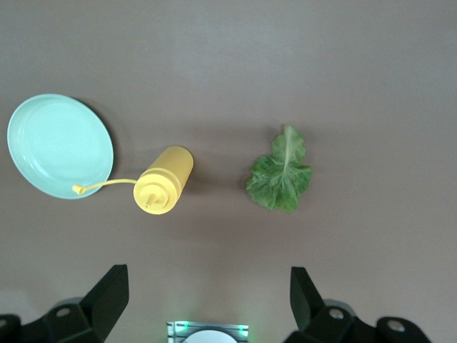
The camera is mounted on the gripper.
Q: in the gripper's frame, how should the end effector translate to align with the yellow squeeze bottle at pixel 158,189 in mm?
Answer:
left 84 and up 13
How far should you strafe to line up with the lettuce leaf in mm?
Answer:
right 106
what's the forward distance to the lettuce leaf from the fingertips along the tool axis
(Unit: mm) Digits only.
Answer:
362
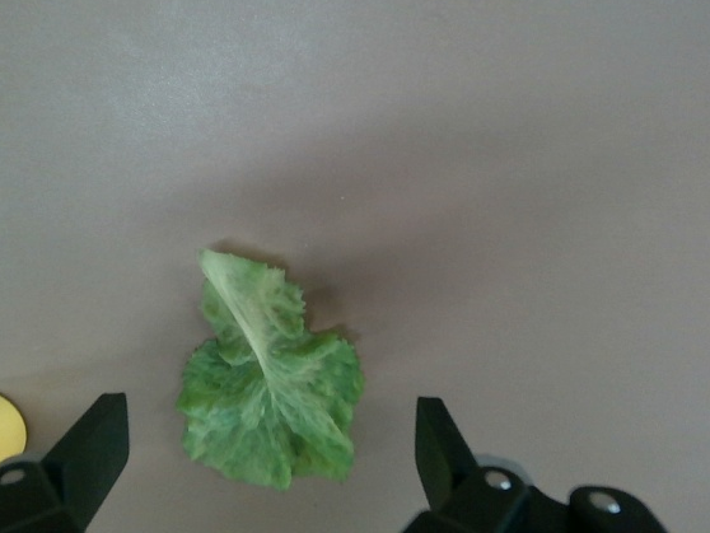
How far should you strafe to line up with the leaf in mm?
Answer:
left 12
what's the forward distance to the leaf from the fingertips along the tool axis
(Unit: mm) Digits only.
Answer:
134
